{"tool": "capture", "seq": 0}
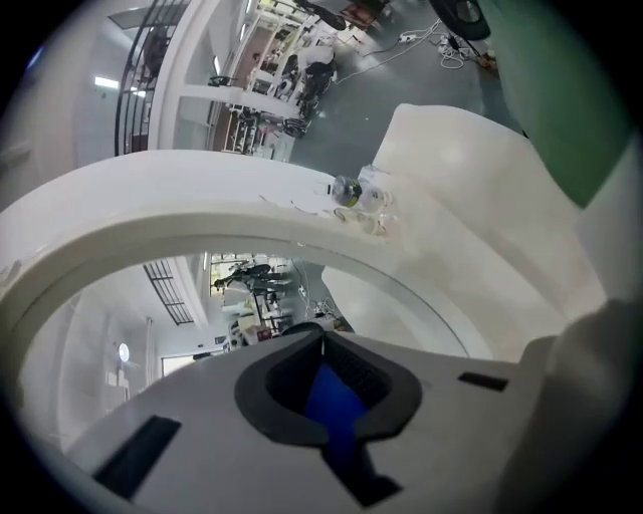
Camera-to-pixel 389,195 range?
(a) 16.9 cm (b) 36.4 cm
b
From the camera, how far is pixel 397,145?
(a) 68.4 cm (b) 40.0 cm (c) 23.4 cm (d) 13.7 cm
b
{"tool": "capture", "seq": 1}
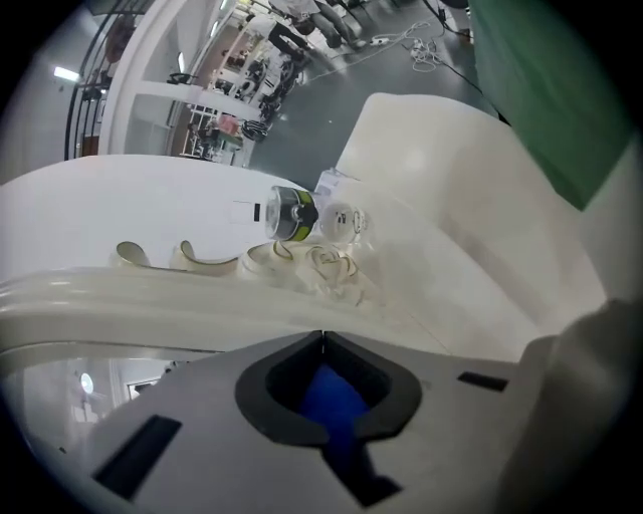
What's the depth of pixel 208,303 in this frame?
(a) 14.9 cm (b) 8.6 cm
b
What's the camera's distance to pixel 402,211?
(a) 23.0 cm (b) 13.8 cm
a
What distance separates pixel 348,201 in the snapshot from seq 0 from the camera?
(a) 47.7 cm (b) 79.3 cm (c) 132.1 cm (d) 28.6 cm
d
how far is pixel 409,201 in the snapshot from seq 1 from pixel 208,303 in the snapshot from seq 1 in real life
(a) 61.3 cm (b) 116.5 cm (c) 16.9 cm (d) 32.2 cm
d
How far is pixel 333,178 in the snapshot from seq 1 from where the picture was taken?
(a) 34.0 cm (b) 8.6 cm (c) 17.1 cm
a
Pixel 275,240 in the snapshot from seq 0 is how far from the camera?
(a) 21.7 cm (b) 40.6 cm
a
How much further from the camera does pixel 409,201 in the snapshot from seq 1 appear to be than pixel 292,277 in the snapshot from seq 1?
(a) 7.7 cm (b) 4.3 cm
a
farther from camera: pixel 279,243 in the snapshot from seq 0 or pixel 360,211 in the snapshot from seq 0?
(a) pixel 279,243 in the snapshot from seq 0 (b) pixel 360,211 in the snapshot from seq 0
b
